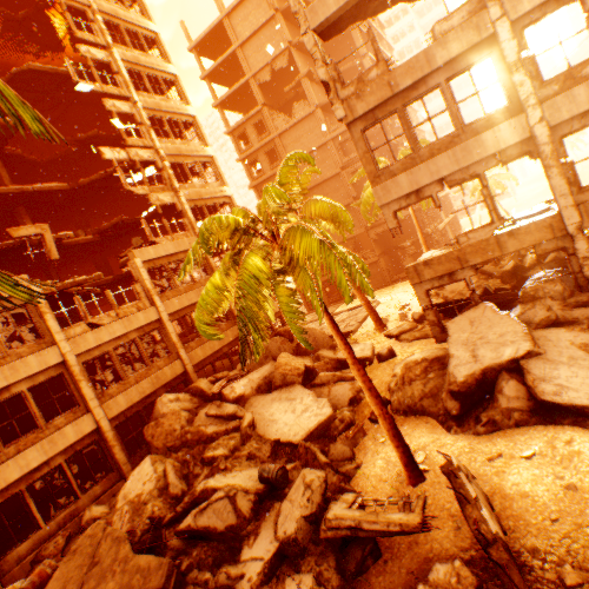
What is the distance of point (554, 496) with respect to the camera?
22.3 feet

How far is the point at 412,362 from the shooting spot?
1325 centimetres

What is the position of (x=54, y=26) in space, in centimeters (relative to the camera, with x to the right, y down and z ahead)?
(-1425, -1596, 2267)

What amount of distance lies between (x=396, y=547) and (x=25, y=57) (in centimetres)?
3201

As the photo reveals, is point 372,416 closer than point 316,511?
No

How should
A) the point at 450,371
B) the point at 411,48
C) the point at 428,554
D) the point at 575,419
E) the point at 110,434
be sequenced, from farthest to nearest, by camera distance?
the point at 411,48 > the point at 110,434 > the point at 450,371 > the point at 575,419 > the point at 428,554

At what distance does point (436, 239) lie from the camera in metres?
37.7

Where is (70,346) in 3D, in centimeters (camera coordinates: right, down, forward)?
(-905, 211, 1537)

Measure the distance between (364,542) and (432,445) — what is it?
3.42 m

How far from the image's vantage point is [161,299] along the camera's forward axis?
19.9 meters

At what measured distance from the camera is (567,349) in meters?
9.62

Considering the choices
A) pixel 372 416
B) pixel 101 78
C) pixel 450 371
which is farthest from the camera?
pixel 101 78

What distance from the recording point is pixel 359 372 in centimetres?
972

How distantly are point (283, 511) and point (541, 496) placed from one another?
220 inches

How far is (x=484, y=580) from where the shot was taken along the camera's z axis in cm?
604

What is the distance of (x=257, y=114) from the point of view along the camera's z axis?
39.0 meters

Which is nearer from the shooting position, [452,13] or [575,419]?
[575,419]

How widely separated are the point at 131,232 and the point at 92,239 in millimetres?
3622

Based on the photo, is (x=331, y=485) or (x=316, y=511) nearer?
(x=316, y=511)

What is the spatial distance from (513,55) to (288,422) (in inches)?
530

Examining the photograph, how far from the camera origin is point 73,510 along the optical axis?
1393cm

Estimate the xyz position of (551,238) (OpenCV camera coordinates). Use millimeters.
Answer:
(7641, -1663, 11056)

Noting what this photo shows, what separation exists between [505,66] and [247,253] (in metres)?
9.09
